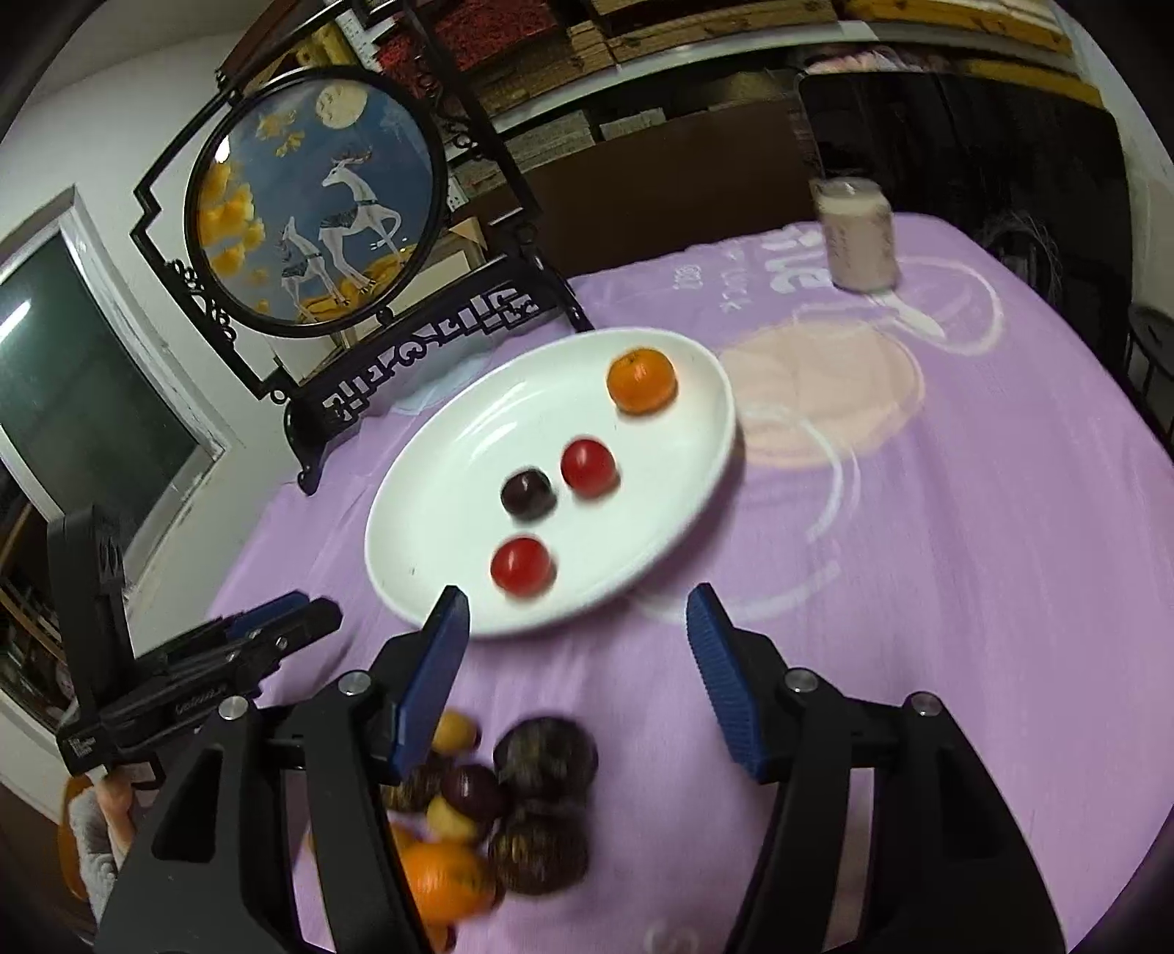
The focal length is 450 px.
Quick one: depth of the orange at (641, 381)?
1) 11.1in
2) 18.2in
1) 11.1in
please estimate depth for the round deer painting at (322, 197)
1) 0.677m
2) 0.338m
2) 0.338m
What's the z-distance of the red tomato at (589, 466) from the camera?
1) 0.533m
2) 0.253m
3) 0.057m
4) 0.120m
2) 0.253m
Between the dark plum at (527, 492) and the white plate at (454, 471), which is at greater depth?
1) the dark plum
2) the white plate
2) the white plate
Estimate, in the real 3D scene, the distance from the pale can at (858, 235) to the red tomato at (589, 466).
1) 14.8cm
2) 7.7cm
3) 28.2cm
3) 28.2cm
